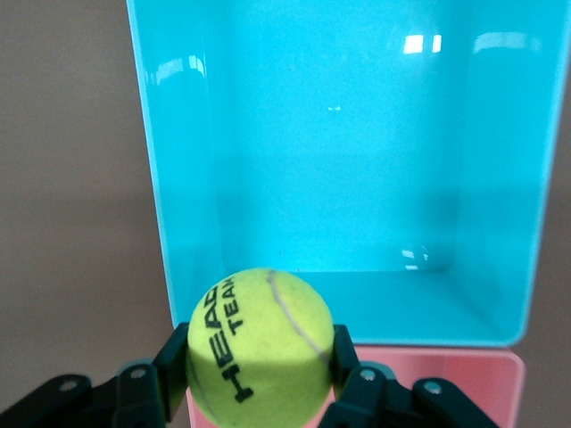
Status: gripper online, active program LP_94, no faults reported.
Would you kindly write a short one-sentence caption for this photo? A gripper holds a yellow-green tennis ball beside an empty blue bin and a pink container.
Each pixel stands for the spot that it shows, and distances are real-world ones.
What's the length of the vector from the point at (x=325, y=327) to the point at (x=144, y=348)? 324mm
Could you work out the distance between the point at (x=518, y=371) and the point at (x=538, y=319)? 112mm
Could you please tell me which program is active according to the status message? LP_94
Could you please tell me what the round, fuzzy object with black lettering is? A tennis ball
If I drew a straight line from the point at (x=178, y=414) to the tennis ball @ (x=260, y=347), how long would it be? 364mm
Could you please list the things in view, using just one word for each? Ball, bin, container, gripper
